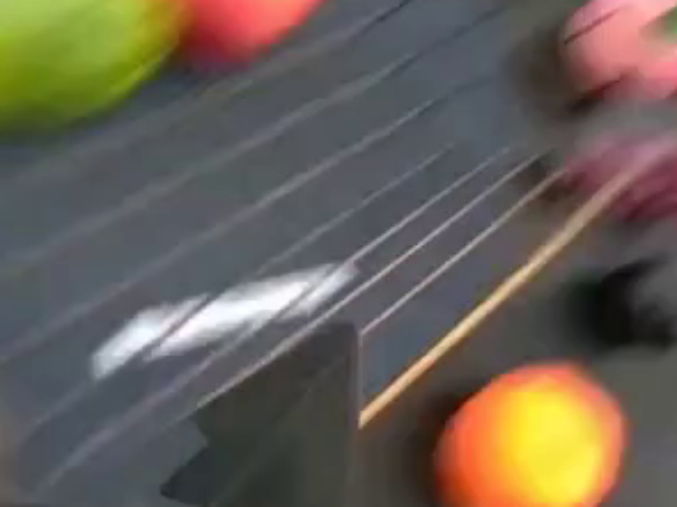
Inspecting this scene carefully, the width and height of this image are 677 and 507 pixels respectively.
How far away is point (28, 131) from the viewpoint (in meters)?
0.29

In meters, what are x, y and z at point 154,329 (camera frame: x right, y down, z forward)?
(-0.068, 0.028, 0.299)

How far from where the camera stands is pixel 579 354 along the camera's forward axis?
40.5cm

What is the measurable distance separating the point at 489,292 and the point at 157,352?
168 millimetres

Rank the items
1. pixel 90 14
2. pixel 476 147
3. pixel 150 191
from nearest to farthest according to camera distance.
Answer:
1. pixel 90 14
2. pixel 150 191
3. pixel 476 147

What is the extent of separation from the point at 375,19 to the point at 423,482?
0.22 metres

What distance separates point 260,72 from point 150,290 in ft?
0.35

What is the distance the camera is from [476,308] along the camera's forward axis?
0.37m

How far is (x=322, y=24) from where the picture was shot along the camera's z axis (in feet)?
1.15

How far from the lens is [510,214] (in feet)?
1.29

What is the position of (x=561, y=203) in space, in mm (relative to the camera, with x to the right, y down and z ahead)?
(128, -29, 413)

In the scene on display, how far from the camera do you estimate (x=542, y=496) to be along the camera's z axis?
12.66 inches

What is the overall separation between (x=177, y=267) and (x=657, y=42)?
29.5 cm

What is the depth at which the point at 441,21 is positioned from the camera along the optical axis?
15.19 inches

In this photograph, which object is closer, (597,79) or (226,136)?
(226,136)

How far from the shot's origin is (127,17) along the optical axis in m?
0.26

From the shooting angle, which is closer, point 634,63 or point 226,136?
point 226,136

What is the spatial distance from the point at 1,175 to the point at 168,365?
0.296 ft

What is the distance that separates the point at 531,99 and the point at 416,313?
5.82 inches

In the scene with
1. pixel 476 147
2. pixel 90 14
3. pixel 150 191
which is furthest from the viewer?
pixel 476 147

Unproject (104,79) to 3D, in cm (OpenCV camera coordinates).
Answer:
(-8.0, -6.1, 27.4)

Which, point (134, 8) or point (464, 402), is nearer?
point (134, 8)

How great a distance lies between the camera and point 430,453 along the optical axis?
35.1cm
